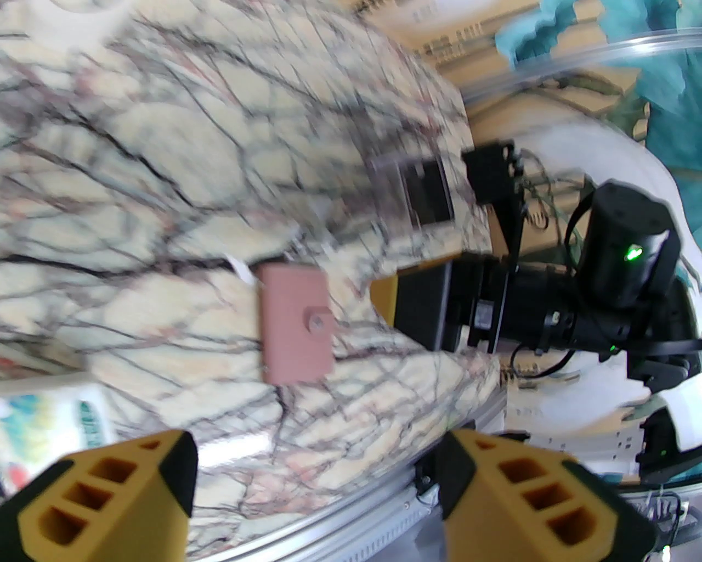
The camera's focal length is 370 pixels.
how much further forward from the jaw tips to the dark card at pixel (428, 192)
383 millimetres

Gripper needs to go left or right to reach the dark card at pixel (428, 192)?
right

